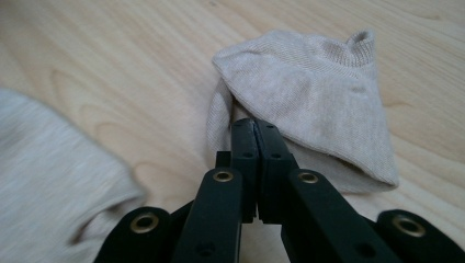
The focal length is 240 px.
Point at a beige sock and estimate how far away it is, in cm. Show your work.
Pixel: (297, 82)
Edges: (210, 111), (383, 111)
Span in pixels = 383 − 210 = 173 px
Real span ≈ 8.2 cm
Distance = focal length × real span / span in pixels = 240 × 8.2 / 173 = 11.4 cm
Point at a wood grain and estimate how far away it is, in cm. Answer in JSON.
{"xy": [109, 58], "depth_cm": 13.8}
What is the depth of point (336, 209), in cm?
5.7
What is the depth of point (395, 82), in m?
0.144
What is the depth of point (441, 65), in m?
0.154
